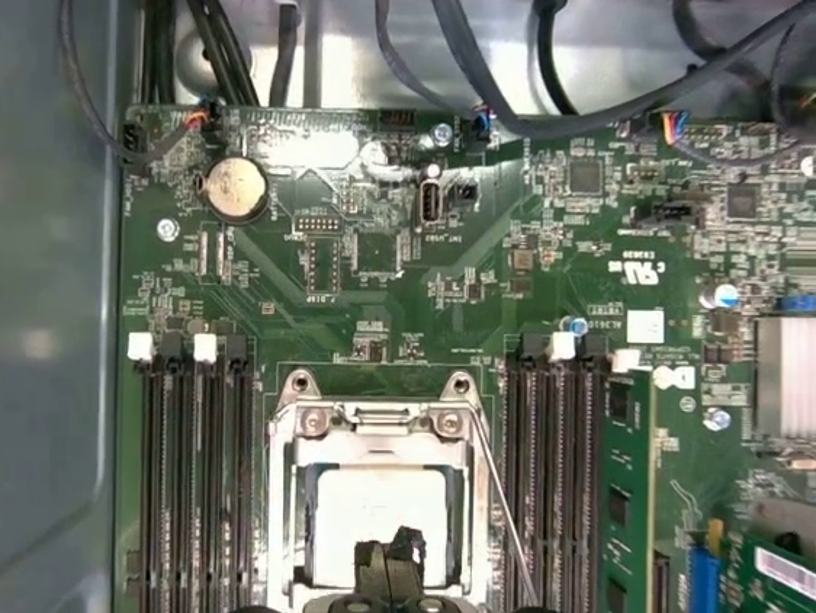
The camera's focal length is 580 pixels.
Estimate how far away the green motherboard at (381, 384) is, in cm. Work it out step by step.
Actual size ~ 22.6 cm
Opposite edges: (118, 383), (754, 386)
Size in pixels = sqrt((754 - 118)**2 + (386 - 383)**2) = 636 px
Distance = focal length * actual size / size in pixels = 580 * 22.6 / 636 = 20.6 cm
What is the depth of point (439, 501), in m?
0.194
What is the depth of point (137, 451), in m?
0.196
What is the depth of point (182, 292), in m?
0.200
